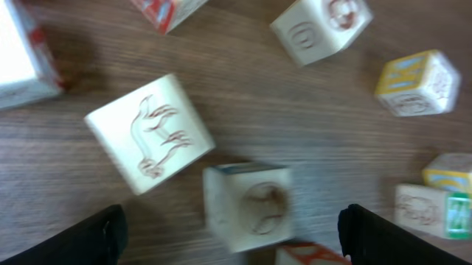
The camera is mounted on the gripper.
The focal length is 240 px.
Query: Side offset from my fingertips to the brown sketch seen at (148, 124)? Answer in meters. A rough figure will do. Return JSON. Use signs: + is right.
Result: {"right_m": -0.03}
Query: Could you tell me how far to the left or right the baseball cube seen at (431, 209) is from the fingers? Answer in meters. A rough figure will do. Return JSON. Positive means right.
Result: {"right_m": 0.13}
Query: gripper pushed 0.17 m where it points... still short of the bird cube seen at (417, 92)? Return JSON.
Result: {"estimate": false}
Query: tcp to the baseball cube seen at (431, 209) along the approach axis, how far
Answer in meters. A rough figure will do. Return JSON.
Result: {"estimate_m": 0.05}
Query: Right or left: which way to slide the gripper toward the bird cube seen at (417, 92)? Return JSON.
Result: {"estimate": "right"}
